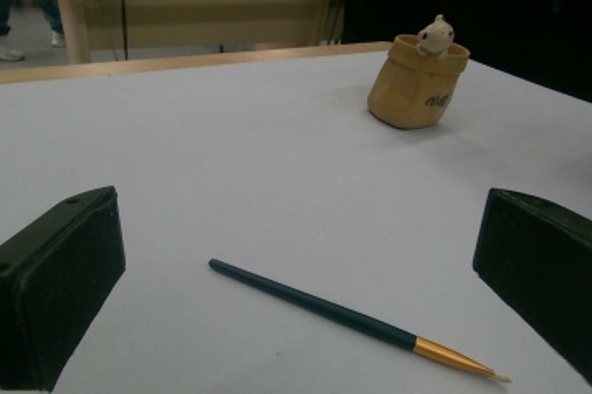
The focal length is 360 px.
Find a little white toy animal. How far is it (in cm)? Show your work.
Location: (435, 37)
Opposite edges: (419, 32), (451, 39)
Size in pixels = √((451 - 419)² + (39 - 32)²) = 33 px
Real size ≈ 2.8 cm
Distance from the camera = focal length · real size / size in pixels = 360 · 2.8 / 33 = 30.5 cm
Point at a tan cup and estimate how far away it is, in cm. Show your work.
Location: (410, 95)
Opposite edges: (383, 66), (450, 96)
Size in pixels = √((450 - 383)² + (96 - 66)²) = 73 px
Real size ≈ 7.2 cm
Distance from the camera = focal length · real size / size in pixels = 360 · 7.2 / 73 = 35.5 cm
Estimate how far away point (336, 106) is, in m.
0.398
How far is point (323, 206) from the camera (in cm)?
25.5
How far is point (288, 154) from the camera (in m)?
0.305
